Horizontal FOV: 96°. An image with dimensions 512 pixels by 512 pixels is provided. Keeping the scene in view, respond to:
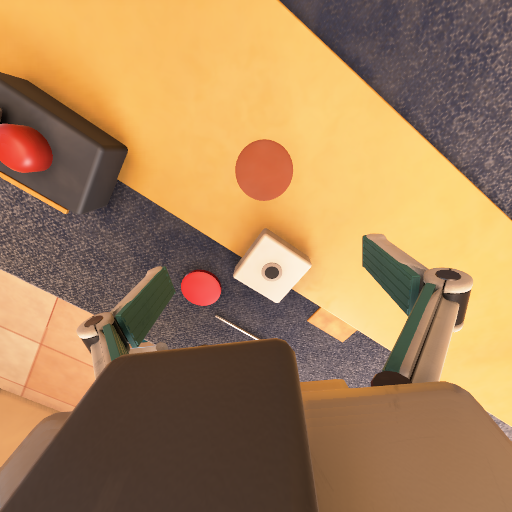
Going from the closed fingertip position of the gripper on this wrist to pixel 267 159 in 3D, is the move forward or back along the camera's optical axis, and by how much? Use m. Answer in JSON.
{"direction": "forward", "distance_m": 0.137}

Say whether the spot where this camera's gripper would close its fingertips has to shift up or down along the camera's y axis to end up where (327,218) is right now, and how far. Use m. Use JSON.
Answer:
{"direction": "up", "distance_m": 0.063}

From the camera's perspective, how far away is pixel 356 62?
27.0 centimetres

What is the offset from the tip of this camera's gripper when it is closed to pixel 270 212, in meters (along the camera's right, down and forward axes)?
(0.017, -0.072, 0.169)

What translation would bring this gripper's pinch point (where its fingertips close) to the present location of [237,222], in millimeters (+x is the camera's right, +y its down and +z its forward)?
(-33, -58, 178)

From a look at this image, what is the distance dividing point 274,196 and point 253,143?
0.07 meters

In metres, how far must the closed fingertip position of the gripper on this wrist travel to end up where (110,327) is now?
0.10

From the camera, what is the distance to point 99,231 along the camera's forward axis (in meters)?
0.37

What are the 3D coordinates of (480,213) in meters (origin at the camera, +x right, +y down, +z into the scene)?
(0.323, -0.061, 0.331)

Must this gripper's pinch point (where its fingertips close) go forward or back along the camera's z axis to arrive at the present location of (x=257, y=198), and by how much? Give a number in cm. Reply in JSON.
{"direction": "forward", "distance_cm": 15.9}

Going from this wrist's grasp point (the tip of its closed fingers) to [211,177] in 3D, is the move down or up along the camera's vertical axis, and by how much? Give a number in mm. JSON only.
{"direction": "up", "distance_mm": 118}

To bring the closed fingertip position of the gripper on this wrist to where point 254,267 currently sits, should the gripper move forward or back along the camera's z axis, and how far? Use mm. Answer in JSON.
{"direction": "forward", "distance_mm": 177}

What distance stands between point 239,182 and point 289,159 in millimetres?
75

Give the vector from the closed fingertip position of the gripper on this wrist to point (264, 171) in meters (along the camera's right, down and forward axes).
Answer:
(0.007, -0.123, 0.144)

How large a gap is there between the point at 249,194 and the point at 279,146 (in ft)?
0.24

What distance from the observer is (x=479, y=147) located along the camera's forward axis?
302mm

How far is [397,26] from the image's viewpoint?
25.6cm

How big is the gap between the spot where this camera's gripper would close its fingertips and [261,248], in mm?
165

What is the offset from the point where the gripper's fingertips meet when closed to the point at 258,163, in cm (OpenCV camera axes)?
(-0.1, -13.3, 14.0)

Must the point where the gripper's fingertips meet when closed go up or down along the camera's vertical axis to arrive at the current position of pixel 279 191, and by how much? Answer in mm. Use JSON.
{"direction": "up", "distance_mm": 99}
